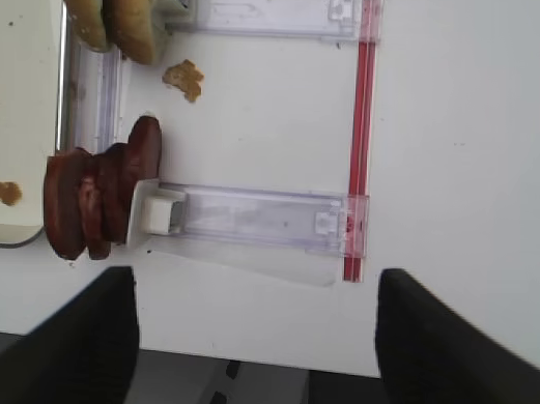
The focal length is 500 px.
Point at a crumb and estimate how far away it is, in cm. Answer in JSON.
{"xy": [185, 77], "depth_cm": 32.3}
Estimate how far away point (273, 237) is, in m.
0.318
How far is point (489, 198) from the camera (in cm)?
30.5
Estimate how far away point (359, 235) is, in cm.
31.1
